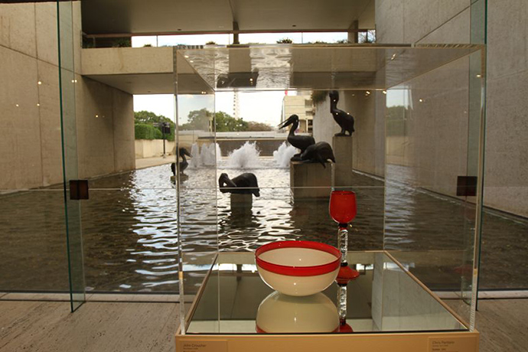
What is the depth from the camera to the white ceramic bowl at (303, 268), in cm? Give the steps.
Edges: (256, 267), (340, 267)
Physical size parallel to the image plane ≈ 20.3 cm
Apparent size = 340 - 256 = 84 px
Focal length ≈ 340 px
Distance from the camera = focal length × physical size / apparent size = 340 × 20.3 / 84 = 82.2 cm
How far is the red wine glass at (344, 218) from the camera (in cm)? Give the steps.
Edges: (342, 190), (344, 285)
Physical size parallel to the image plane ≈ 30.8 cm
Apparent size = √((344 - 342)² + (285 - 190)²) = 95 px
Distance from the camera = focal length × physical size / apparent size = 340 × 30.8 / 95 = 110.2 cm
